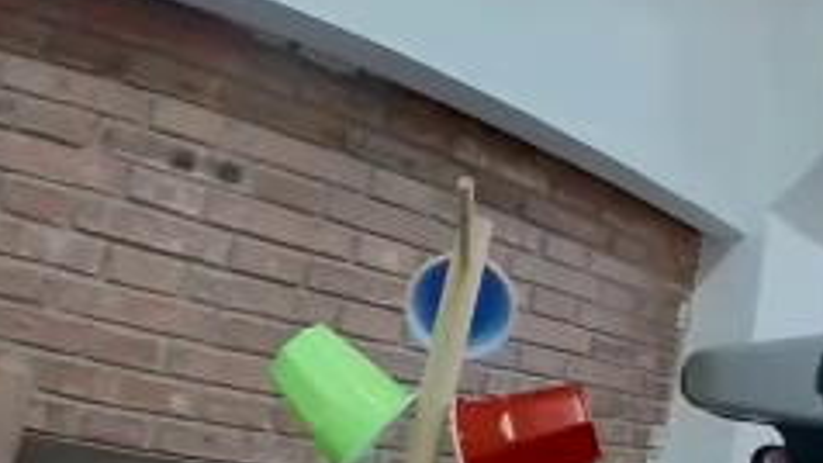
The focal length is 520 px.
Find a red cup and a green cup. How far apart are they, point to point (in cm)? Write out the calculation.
Red cup: at (516, 443), depth ≈ 28.9 cm
Green cup: at (337, 395), depth ≈ 29.3 cm
Gap across the image ≈ 10.7 cm
Depth gap = 29.3 - 28.9 = 0.4 cm
Straight-line distance = sqrt(gap across the image^2 + depth gap^2) = sqrt(10.7^2 + 0.4^2) = 10.7 cm
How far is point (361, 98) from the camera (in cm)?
84.5
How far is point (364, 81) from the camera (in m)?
0.847
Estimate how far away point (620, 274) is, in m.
1.144
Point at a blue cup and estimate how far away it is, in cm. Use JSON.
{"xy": [423, 302], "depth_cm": 34.4}
